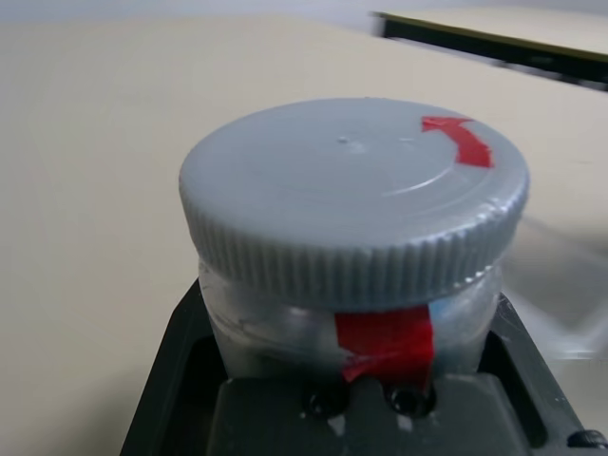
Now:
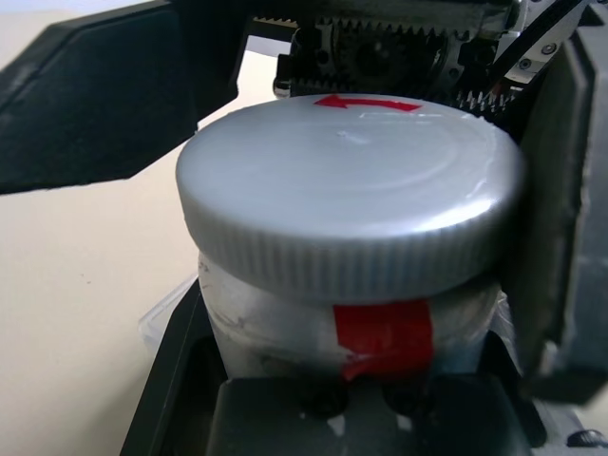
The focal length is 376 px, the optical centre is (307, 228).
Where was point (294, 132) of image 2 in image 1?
moved
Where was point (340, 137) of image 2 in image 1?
moved
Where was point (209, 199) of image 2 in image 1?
moved
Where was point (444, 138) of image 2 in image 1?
moved
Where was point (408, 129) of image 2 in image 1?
moved
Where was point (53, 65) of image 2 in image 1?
out of view
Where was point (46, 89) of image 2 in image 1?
out of view
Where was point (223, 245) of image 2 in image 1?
on the gripper
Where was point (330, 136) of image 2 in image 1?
moved
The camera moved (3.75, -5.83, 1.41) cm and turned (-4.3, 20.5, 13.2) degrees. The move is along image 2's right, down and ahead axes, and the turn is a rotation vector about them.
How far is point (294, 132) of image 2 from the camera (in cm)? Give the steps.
Match in image 1: it moved, so can't triangulate
Estimated depth ~ 7.5 cm
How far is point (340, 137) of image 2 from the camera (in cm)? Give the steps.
Match in image 1: it moved, so can't triangulate
Estimated depth ~ 7.3 cm
